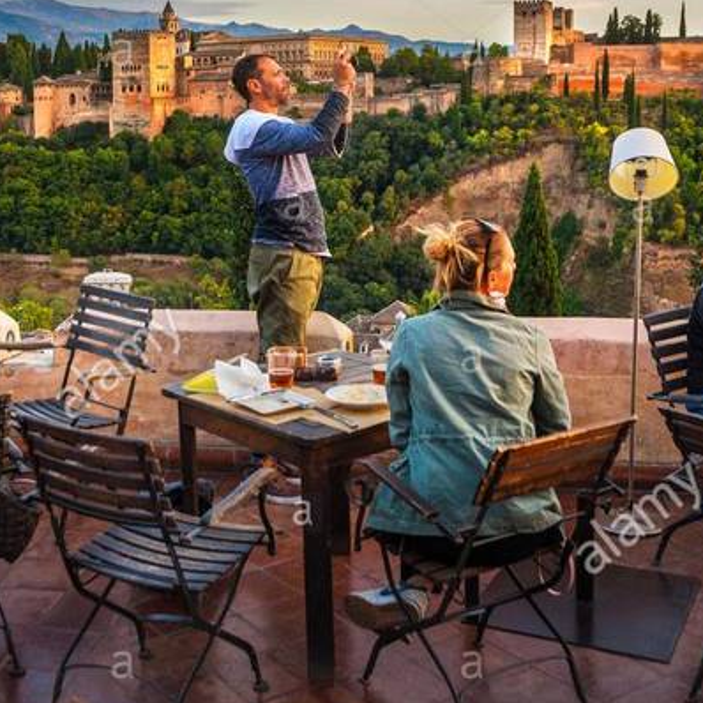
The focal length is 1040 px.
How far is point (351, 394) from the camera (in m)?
3.105
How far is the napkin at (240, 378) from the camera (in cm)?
326.0
